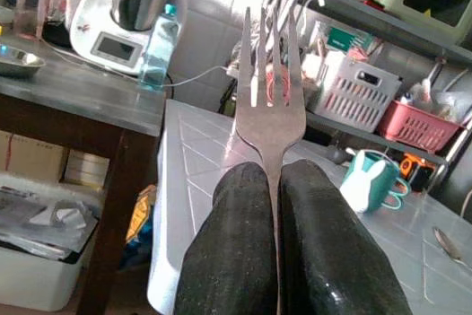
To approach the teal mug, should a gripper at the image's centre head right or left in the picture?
right

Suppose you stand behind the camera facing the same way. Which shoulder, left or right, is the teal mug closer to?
right

